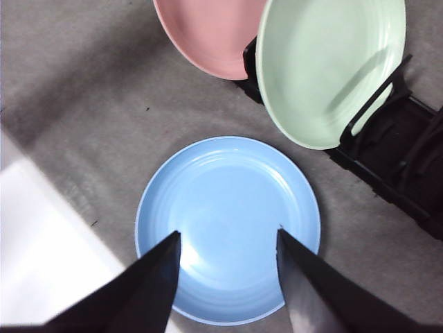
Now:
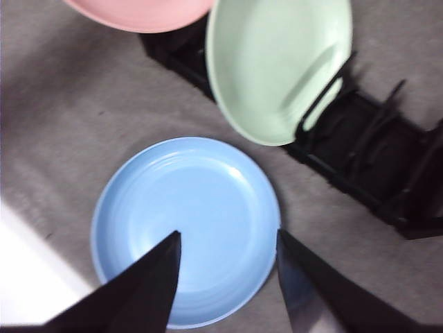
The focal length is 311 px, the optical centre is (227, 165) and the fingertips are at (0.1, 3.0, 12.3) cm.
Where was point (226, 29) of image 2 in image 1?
[276, 28]
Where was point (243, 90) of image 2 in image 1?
[289, 91]
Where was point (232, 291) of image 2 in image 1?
[267, 294]
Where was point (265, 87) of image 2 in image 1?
[311, 88]
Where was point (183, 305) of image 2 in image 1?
[218, 302]
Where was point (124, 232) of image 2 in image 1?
[164, 225]
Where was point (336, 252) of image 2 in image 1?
[379, 263]
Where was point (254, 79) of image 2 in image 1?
[300, 80]
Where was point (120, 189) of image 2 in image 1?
[163, 184]
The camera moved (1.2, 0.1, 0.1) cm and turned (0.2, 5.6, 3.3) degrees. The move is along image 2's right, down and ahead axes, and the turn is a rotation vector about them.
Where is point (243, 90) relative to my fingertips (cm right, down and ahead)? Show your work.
In image 1: (289, 91)
Lens distortion: small
Without the rotation = (289, 91) rotated by (-0.2, -5.6, -3.3) degrees = (254, 91)
Parallax in x = 254 − 243 = 11 px
Pixels from centre = 254 − 227 = 27 px
Depth = (focal length × move right − pixels from centre × move ahead) ÷ parallax = (311 × 1.2 − 27 × 0.1) ÷ 11 = (373.2 − 2.7) ÷ 11 = 370.5 ÷ 11 = 33.7 cm
Right of the camera = (x − centre x) × depth ÷ focal length = (243 − 227) × 33.7 ÷ 311 = 1.7 cm
Down from the camera = (y − centre y) × depth ÷ focal length = (90 − 165) × 33.7 ÷ 311 = -8.1 cm
Offset = (right, down, depth) − fingertips = (1.7, -8.1, 33.7) − (0.1, 3.0, 12.3) = (1.6, -11.1, 21.4) cm
Would closing now pinch that exact spot? no
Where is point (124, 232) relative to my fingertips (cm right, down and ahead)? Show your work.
In image 1: (164, 225)
Lens distortion: small
Without the rotation = (164, 225) rotated by (-0.2, -5.6, -3.3) degrees = (135, 232)
Parallax in x = 135 − 124 = 11 px
Pixels from centre = 135 − 227 = -92 px
Depth = (focal length × move right − pixels from centre × move ahead) ÷ parallax = (311 × 1.2 − (-92) × 0.1) ÷ 11 = (373.2 − (-9.2)) ÷ 11 = 382.4 ÷ 11 = 34.8 cm
Right of the camera = (x − centre x) × depth ÷ focal length = (124 − 227) × 34.8 ÷ 311 = -11.5 cm
Down from the camera = (y − centre y) × depth ÷ focal length = (232 − 165) × 34.8 ÷ 311 = 7.5 cm
Offset = (right, down, depth) − fingertips = (-11.5, 7.5, 34.8) − (0.1, 3.0, 12.3) = (-11.6, 4.5, 22.5) cm
Would closing now pinch that exact spot? no
